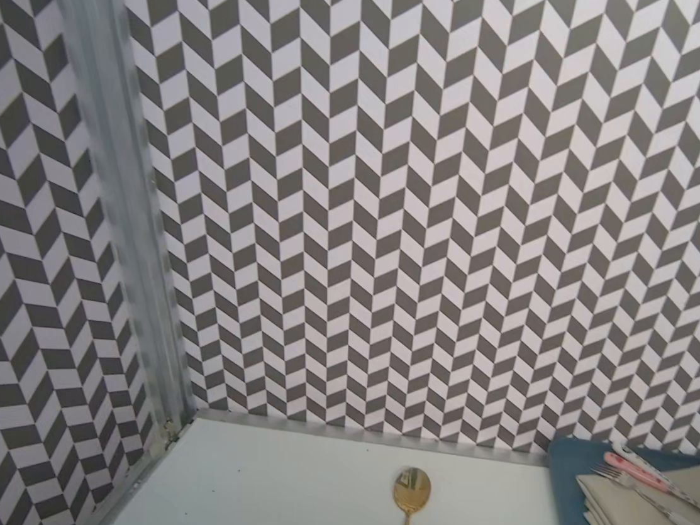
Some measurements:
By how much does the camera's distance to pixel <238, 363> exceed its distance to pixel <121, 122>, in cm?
about 12.0cm
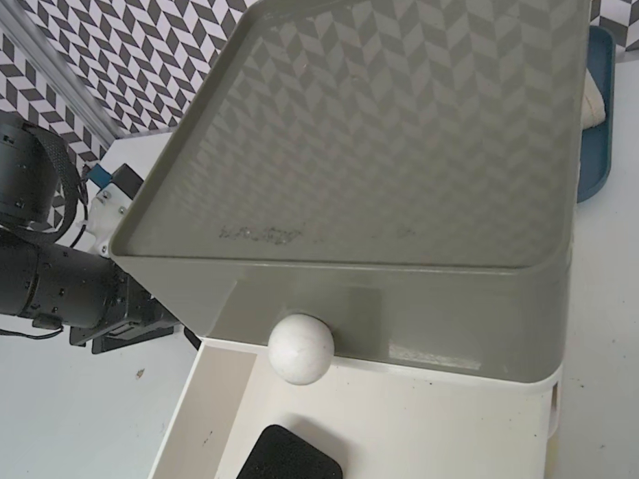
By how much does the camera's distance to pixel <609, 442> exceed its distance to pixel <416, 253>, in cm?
about 13.3cm
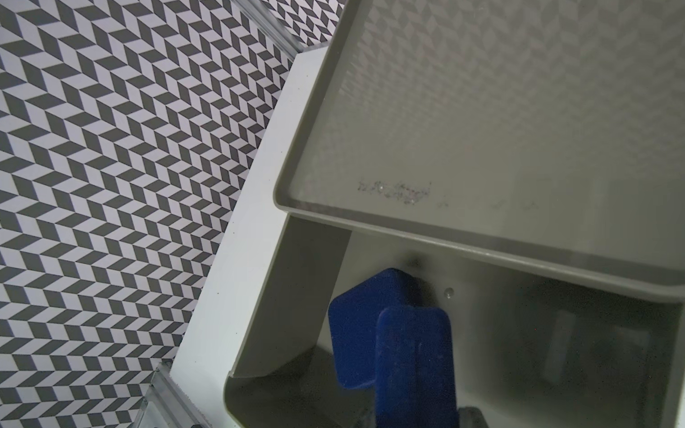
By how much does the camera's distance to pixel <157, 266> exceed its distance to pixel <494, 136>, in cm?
about 54.3cm
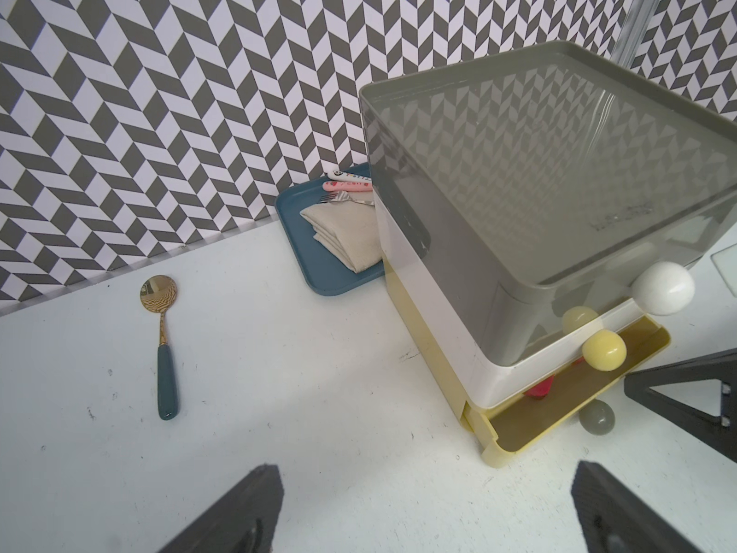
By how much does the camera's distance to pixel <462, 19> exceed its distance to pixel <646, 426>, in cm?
about 18.9cm
